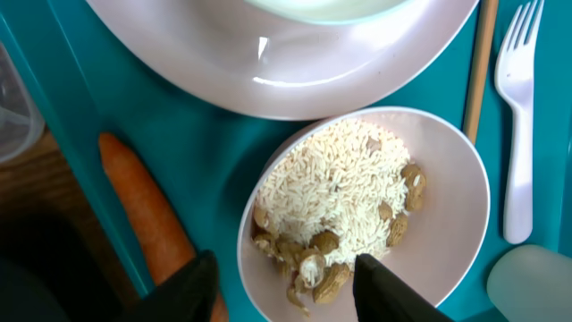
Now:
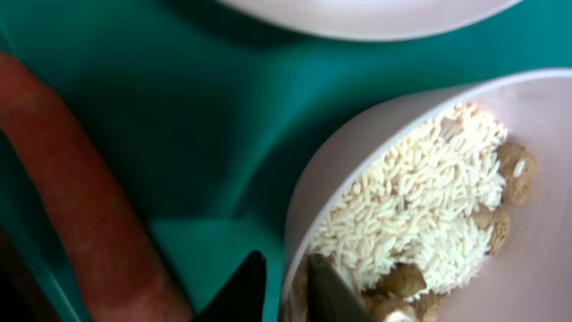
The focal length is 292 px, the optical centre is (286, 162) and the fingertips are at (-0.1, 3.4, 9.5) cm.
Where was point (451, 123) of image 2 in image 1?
[374, 142]
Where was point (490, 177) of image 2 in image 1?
[398, 186]
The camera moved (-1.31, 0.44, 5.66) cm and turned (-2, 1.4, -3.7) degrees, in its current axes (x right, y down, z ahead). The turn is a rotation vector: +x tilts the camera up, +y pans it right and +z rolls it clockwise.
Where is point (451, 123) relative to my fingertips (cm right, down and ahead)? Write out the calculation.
In image 1: (374, 142)
Lens distortion: small
With the camera's turn undone = (374, 142) rotated by (2, -1.4, 3.7) degrees = (368, 137)
Shift in x = 368 - 451 = -83 px
Pixels from centre = 368 - 286 = 82 px
Depth = (focal length × move right - pixels from centre × move ahead) / shift = (292 × (-1.31) - 82 × 5.66) / (-83) = (-382.52 - 464.12) / (-83) = -846.64 / (-83) = 10.2 cm
Right of the camera = (x - centre x) × depth / focal length = (451 - 286) × 10.2 / 292 = 5.8 cm
Down from the camera = (y - centre y) × depth / focal length = (123 - 162) × 10.2 / 292 = -1.4 cm
Offset = (right, down, depth) - fingertips = (5.8, -1.4, 10.2) - (-0.1, 3.4, 9.5) = (5.9, -4.8, 0.7) cm
Would the fingertips close on that exact spot? no
